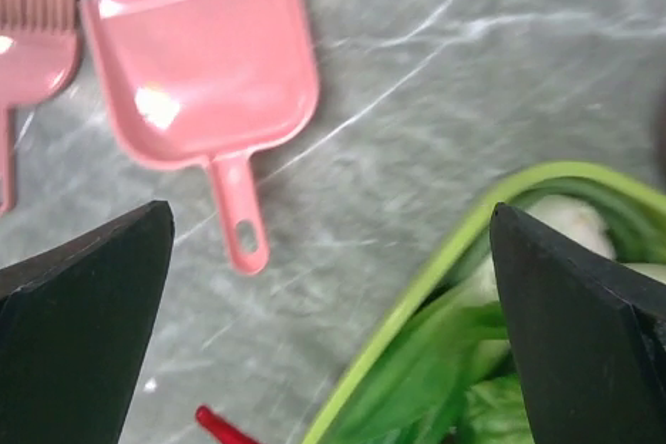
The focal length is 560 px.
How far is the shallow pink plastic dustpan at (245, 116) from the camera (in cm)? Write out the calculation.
Real size: about 13.8 cm
Edges: (122, 146), (316, 100)
Size in the image = sqrt((316 - 122)^2 + (146 - 100)^2) = 199 px
Distance from the camera = focal length * real size / size in the image = 560 * 13.8 / 199 = 38.8 cm
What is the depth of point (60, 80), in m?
0.39
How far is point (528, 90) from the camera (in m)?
0.40
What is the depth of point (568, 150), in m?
0.40
